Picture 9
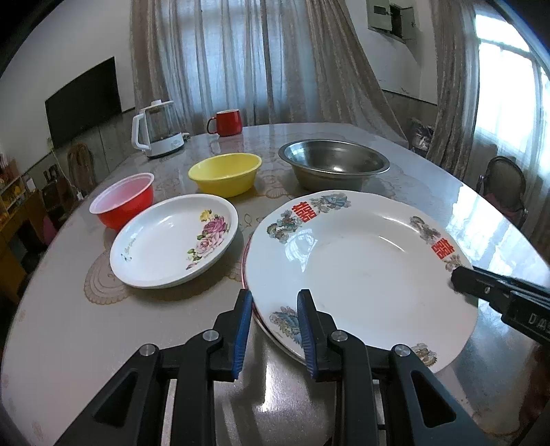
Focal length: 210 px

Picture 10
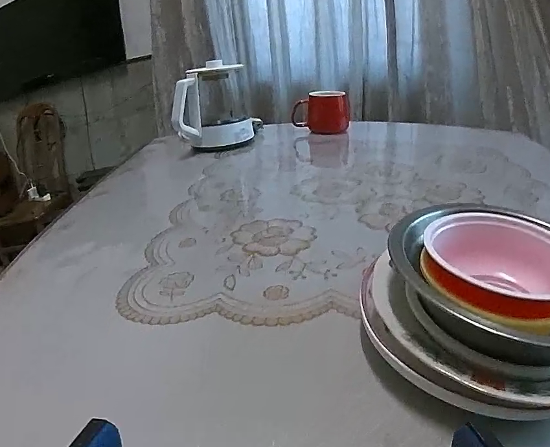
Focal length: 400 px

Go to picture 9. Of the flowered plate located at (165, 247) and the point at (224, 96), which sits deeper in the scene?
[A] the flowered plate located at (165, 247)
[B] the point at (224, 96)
[B]

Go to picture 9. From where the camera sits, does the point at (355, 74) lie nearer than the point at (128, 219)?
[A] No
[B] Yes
[A]

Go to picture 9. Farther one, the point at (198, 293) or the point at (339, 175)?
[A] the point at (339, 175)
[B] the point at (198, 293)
[A]

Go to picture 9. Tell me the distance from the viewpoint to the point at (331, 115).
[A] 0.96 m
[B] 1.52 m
[B]

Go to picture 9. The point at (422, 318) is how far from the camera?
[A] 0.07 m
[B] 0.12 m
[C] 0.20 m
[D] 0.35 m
[B]

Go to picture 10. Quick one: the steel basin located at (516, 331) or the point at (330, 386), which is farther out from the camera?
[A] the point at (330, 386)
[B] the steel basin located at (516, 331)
[A]

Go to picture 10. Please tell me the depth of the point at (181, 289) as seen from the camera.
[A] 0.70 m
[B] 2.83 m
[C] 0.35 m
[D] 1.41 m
[C]

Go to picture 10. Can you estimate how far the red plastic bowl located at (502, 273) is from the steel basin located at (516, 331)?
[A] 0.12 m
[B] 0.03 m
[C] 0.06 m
[A]

